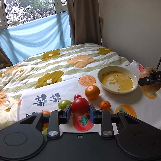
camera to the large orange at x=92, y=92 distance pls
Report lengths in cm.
33.8 centimeters
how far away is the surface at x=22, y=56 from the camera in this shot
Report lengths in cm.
138.5 centimeters
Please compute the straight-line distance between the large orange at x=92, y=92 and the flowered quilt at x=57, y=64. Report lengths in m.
0.731 meters
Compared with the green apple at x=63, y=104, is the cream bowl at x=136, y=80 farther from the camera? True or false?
True
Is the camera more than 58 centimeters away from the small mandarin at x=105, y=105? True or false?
False
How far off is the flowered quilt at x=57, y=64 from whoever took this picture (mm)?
970 millimeters
